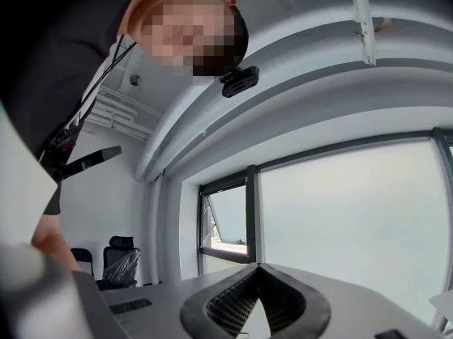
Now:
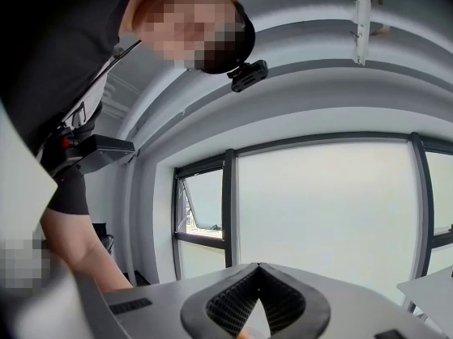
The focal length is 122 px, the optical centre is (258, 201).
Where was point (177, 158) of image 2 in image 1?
[201, 176]
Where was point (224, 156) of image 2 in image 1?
[247, 172]
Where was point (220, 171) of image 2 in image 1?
[243, 187]
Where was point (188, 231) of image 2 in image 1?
[213, 246]
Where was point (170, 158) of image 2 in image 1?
[195, 177]
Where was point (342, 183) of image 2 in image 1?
[368, 191]
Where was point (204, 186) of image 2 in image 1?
[228, 202]
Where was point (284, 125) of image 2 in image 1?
[304, 137]
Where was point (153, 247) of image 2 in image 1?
[179, 260]
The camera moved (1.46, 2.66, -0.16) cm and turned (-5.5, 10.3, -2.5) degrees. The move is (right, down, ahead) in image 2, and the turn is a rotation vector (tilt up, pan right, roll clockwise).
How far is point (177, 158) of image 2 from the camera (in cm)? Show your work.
Same point in image 1: (201, 176)
Lens distortion: too large to triangulate
Estimated depth ≈ 112.3 cm
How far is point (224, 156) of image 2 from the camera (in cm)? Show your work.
Same point in image 1: (247, 172)
Lens distortion: small
With the camera's turn undone = (247, 172) rotated by (5.5, -10.3, 2.5) degrees = (225, 157)
Shift in x = 225 − 224 = 1 px, too small to triangulate
Estimated depth ≈ 109.8 cm
